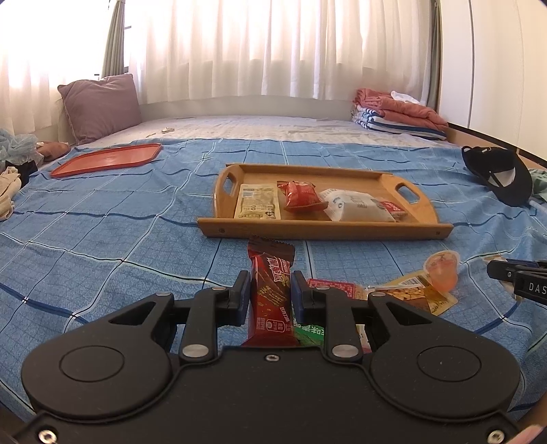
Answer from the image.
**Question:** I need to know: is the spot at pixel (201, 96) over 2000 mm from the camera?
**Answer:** no

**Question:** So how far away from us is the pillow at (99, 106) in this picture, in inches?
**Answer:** 43.4 in or so.

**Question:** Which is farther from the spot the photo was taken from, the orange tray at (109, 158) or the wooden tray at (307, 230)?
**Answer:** The orange tray, I'd say.

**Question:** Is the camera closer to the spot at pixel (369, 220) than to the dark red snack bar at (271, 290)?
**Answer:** no

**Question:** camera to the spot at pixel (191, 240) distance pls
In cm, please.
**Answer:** 30.6 cm from the camera.

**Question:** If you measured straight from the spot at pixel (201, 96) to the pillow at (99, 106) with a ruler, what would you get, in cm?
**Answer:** approx 69.4 cm

